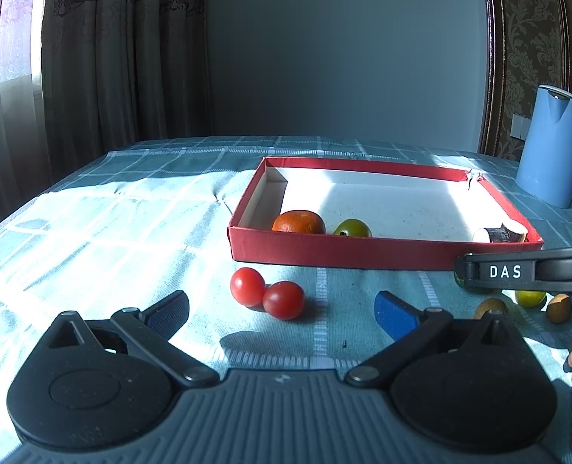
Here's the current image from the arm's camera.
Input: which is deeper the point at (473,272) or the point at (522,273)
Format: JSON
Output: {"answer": "point at (473,272)"}
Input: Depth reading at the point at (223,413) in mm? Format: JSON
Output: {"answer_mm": 48}
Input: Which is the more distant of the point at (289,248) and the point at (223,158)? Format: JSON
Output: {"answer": "point at (223,158)"}
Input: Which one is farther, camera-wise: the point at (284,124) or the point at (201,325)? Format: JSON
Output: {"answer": "point at (284,124)"}
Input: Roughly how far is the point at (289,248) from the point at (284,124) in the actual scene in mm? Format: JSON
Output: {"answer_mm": 1110}
